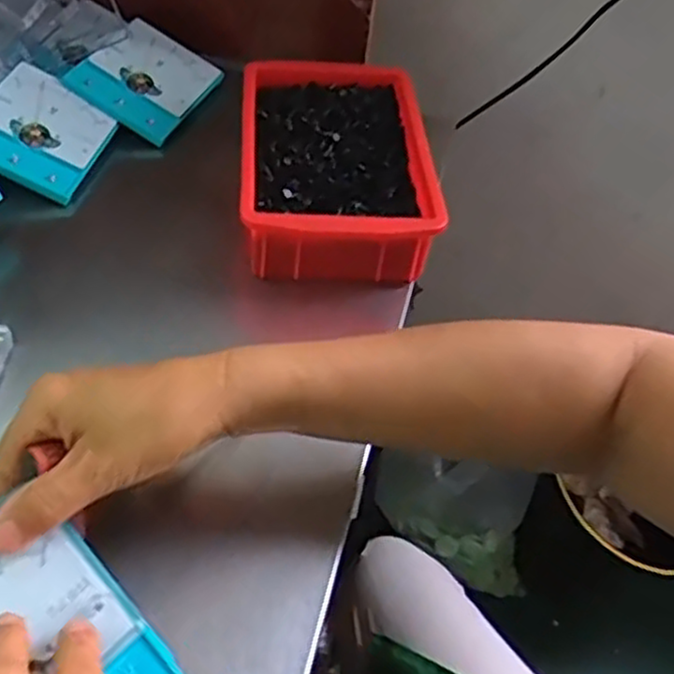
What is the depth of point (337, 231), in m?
0.533
